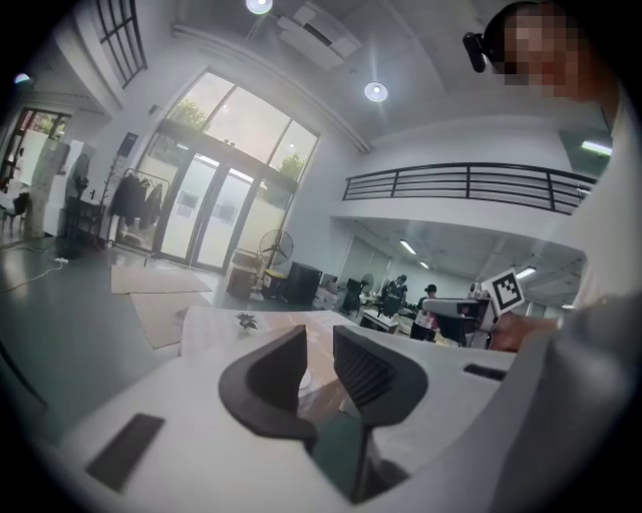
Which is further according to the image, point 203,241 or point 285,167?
point 285,167

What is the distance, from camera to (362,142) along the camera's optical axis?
3898mm

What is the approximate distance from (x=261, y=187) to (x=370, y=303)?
5.41 m

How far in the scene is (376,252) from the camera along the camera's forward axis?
6.12m

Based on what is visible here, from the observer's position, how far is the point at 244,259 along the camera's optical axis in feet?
9.83

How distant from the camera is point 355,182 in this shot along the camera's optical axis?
4082 millimetres

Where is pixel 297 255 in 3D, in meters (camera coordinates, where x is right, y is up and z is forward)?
(-0.509, -0.125, 3.845)

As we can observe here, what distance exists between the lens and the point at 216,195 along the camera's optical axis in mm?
2730

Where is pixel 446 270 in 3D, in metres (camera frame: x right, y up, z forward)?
(5.239, -0.766, 4.935)

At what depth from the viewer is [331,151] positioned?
3905mm

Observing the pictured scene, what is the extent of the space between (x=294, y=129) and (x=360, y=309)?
19.382 feet

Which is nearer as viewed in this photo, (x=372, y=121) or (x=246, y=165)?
(x=246, y=165)

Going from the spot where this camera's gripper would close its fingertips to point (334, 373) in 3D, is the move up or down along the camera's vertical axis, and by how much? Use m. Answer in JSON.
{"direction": "down", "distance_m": 0.470}

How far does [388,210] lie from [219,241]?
3.63 m

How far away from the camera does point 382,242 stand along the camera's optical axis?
6.01 meters

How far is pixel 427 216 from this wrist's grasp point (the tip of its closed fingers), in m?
2.70

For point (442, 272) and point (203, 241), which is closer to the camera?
point (203, 241)

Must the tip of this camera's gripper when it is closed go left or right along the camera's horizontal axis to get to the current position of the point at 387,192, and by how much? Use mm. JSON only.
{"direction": "right", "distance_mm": 1647}

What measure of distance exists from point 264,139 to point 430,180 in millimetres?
3781

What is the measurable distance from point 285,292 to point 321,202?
2523mm

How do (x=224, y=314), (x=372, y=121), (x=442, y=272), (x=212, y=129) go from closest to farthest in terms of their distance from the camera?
(x=224, y=314) → (x=212, y=129) → (x=372, y=121) → (x=442, y=272)

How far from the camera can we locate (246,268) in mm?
2786

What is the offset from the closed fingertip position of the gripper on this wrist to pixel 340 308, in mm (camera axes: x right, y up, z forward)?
(716, -1713, 4329)

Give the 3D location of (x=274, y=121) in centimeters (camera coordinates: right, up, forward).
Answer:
(-107.4, 327.0, 301.0)

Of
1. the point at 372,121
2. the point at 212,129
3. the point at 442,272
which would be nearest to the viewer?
the point at 212,129

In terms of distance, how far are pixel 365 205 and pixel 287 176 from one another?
208.5 centimetres

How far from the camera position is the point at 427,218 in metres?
2.05
